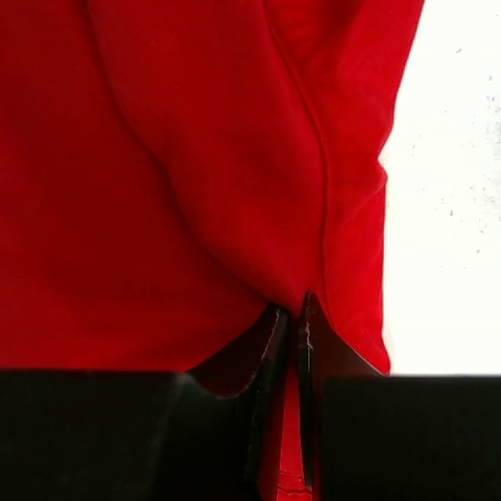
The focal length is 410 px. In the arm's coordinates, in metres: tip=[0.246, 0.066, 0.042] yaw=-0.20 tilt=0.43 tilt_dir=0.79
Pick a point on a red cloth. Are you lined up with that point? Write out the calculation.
Red cloth: pixel (182, 176)
Where the gripper would land: (284, 269)
Error right in the image ≈ -0.034 m
Error up in the image ≈ 0.045 m
Image right, in the arm's axes = (cos(yaw), sin(yaw)) = (cos(-0.20), sin(-0.20)) = (0.980, -0.199)
Image up, in the arm's axes = (-sin(yaw), cos(yaw)) = (0.199, 0.980)
Move = error right × image right + error up × image up = -0.034 × (0.980, -0.199) + 0.045 × (0.199, 0.980) = (-0.024, 0.051) m
Goal = tip + move = (0.246, 0.066) + (-0.024, 0.051) = (0.222, 0.117) m
Distance to move = √((-0.024)² + 0.051²) = 0.056 m
Lined up (within 0.02 m)? 0.056 ≥ 0.02, so no
